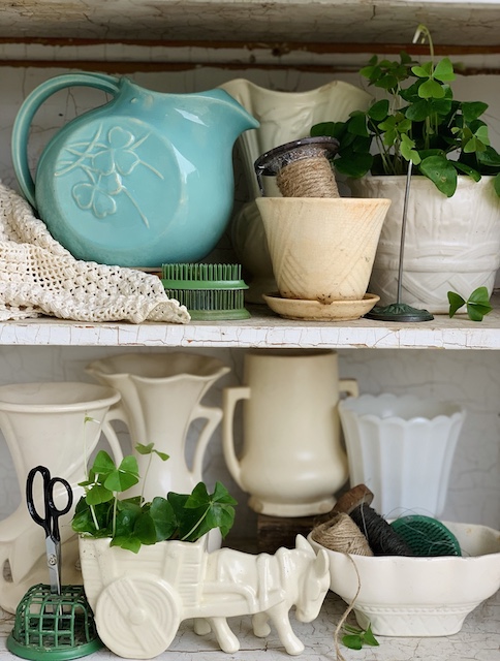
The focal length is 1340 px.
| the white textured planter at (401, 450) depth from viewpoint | 1289 millimeters |
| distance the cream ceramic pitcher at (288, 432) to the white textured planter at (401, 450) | 110 millimeters |
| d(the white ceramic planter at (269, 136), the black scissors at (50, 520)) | 414 millimeters |
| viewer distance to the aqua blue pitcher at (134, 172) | 1180 millimeters |
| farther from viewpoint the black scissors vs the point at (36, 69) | the point at (36, 69) |
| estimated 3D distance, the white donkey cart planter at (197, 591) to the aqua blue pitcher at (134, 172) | 369 millimeters |
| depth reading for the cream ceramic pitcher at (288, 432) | 1295 millimeters |
